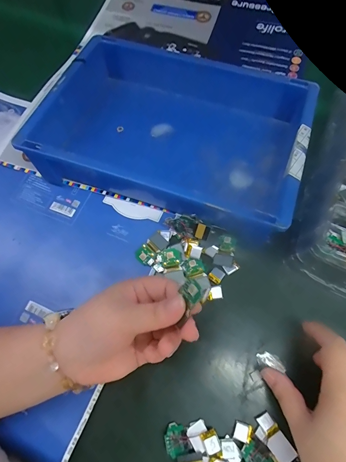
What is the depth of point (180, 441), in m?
0.252
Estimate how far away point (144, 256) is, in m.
0.311
